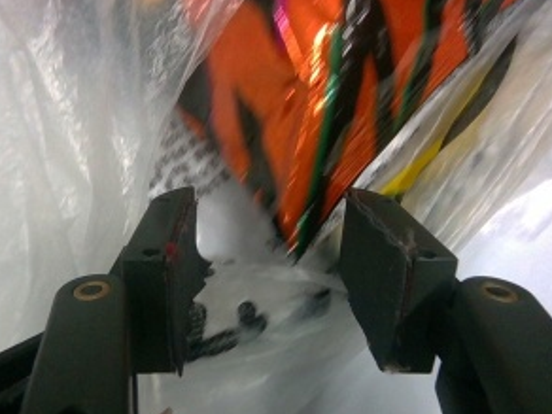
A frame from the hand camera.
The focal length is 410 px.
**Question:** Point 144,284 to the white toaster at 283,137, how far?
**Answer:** I can't find the white toaster in this picture.

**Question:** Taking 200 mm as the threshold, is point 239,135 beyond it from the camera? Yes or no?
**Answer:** No.

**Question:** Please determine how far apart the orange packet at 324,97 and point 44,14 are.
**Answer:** It comes to 136 mm.

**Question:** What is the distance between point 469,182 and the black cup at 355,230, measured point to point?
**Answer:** I don't see the black cup anywhere in the frame.

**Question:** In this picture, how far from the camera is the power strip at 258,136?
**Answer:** The camera can't see the power strip from here.

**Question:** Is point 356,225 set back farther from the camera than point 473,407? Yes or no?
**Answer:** Yes.

